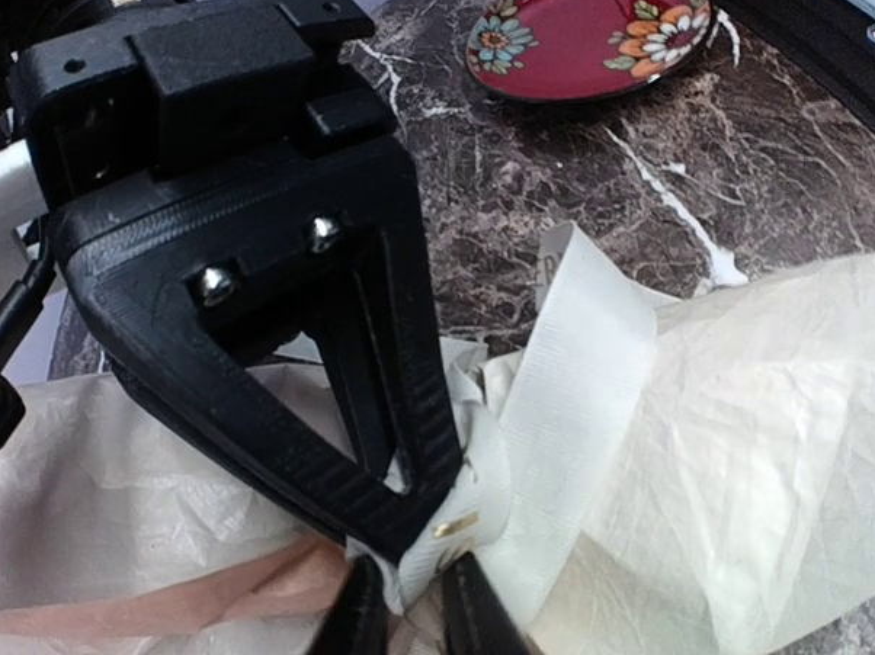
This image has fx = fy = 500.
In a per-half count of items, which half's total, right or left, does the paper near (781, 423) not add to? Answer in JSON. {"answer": "left"}
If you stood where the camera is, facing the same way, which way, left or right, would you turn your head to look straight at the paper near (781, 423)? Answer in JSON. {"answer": "right"}
